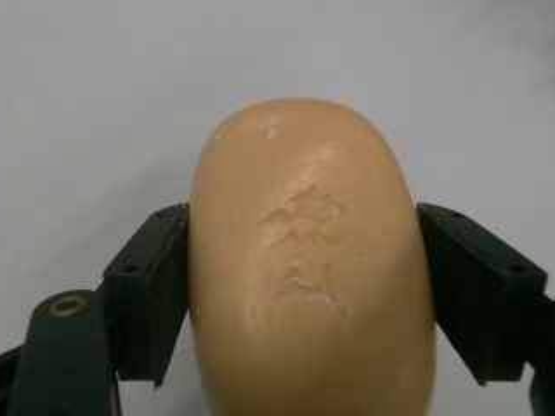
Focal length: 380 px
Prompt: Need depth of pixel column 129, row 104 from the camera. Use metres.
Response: 0.178 m

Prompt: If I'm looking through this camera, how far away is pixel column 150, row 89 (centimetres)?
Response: 18.3 cm

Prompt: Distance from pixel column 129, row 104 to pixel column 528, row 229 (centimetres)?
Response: 18.8 cm

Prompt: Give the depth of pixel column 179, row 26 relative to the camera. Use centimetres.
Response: 20.1 cm

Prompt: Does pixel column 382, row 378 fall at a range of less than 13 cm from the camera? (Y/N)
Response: Y

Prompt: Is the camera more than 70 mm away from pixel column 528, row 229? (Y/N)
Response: Y

